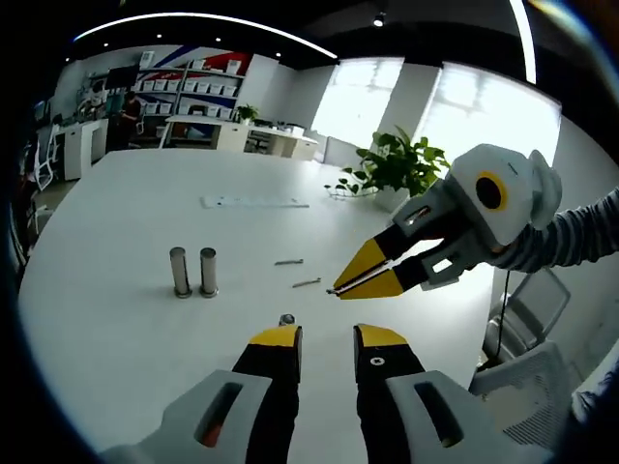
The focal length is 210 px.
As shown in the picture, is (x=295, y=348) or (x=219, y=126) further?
(x=219, y=126)

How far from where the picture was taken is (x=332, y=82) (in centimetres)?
347.0

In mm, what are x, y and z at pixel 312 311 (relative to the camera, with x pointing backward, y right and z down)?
(-270, -14, 104)

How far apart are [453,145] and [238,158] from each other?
2422 millimetres

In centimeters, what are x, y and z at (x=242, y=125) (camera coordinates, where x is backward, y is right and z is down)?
(-238.2, -111.7, -154.2)

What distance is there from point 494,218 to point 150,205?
53.5 cm

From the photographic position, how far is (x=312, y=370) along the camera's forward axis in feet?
0.63

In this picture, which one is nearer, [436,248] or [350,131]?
[436,248]

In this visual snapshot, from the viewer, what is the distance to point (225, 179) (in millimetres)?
565

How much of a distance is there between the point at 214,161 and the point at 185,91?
4.58m

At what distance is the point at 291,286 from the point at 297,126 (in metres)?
3.97

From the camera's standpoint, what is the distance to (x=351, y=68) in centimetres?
306.6

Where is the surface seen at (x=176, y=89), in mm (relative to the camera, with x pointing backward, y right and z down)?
(-2757, -3256, -3271)

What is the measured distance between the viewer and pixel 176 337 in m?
0.16

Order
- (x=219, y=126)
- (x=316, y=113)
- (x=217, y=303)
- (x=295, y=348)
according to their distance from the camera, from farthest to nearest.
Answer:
(x=316, y=113)
(x=219, y=126)
(x=217, y=303)
(x=295, y=348)

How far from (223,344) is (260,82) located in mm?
5683

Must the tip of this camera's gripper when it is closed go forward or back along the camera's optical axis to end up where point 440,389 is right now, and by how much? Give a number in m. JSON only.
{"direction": "back", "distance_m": 0.069}

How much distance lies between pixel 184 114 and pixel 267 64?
7.959 feet

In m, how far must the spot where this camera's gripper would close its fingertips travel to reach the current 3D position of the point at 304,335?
0.14

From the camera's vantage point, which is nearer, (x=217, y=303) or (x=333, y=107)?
(x=217, y=303)

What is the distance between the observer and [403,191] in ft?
2.57

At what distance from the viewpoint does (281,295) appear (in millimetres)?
276

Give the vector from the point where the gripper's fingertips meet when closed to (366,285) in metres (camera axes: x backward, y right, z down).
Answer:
(-0.032, 0.029, -0.022)

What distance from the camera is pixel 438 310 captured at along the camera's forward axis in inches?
14.23

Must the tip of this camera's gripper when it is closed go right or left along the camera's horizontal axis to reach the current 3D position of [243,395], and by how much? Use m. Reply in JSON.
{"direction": "left", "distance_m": 0.029}

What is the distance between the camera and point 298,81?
427.0 cm

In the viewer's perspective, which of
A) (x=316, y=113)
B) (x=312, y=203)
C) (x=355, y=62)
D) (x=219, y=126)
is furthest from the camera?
(x=316, y=113)
